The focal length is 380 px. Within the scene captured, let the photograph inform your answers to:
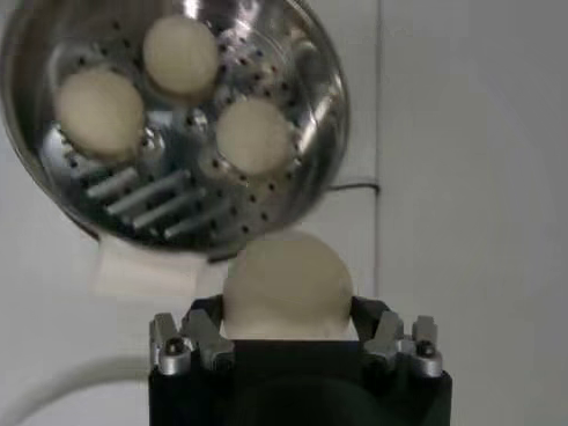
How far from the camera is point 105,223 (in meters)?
0.334

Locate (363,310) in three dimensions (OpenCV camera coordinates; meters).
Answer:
(0.043, 0.053, 0.208)

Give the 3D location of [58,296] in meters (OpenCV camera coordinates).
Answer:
(-0.272, 0.101, 0.443)

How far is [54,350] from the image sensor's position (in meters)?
0.430

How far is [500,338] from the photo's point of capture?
14.47 inches

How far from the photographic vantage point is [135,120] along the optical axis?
34.1 cm

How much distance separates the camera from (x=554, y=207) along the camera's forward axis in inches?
13.52

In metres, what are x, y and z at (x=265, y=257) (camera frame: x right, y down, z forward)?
(-0.011, 0.027, 0.229)

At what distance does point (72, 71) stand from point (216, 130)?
0.152 meters

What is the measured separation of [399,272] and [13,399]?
49.5cm

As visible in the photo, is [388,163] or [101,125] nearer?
[101,125]

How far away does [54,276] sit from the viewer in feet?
1.465

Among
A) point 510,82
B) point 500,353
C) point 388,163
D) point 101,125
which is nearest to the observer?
point 101,125

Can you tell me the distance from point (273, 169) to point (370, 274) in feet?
0.899

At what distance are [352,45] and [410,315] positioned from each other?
46.1cm

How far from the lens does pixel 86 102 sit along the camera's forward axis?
315mm

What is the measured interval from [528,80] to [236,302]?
37.2 centimetres

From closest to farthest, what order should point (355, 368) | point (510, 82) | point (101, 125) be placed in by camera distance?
1. point (355, 368)
2. point (101, 125)
3. point (510, 82)

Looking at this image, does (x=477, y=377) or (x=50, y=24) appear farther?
(x=477, y=377)

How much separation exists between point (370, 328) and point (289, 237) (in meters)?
0.073

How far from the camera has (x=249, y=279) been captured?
22.5 centimetres

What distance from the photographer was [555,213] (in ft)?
1.119

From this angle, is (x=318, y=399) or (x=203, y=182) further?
(x=203, y=182)
